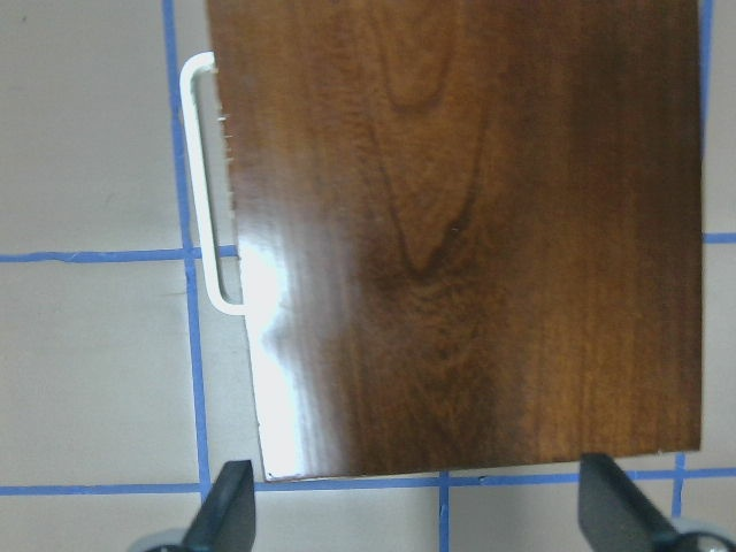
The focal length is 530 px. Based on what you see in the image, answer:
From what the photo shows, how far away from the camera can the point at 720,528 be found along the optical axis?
1.807 ft

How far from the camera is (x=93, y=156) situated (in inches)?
19.49

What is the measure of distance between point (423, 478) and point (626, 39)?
0.427 m

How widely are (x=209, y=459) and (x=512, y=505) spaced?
1.022 ft

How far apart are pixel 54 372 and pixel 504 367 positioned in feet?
1.462

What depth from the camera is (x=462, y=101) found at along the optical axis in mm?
286

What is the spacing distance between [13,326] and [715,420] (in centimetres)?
70.5

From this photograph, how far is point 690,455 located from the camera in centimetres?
54.5

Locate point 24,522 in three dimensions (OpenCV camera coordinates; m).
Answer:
(-0.357, 0.252, 0.546)

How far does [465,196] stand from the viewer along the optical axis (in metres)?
0.293

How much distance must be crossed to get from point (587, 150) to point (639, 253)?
0.066 m

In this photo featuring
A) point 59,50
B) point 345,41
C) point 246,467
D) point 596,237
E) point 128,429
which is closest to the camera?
point 246,467

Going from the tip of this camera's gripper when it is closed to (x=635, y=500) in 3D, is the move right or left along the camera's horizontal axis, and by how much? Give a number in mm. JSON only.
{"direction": "right", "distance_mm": 46}

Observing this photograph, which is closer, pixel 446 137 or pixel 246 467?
pixel 246 467

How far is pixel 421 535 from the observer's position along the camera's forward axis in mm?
551

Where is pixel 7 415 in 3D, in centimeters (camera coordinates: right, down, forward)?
(-36.3, 13.7, 53.0)

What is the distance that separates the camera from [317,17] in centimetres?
27.7

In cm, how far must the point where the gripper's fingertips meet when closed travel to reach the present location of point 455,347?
15.1

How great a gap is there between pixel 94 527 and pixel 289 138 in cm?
48.6

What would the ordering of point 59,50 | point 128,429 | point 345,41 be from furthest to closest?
1. point 128,429
2. point 59,50
3. point 345,41

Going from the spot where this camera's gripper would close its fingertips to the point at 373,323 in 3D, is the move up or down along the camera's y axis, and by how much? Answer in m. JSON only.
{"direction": "up", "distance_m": 0.032}

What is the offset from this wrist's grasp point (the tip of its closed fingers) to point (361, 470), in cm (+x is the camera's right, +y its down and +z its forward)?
(-1.8, 5.6, 15.3)

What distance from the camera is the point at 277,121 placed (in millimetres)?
283

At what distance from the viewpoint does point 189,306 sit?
1.690ft

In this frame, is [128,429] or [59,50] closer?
[59,50]

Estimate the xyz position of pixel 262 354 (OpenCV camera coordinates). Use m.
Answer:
(-0.061, 0.043, 0.300)

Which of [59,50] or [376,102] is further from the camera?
[59,50]
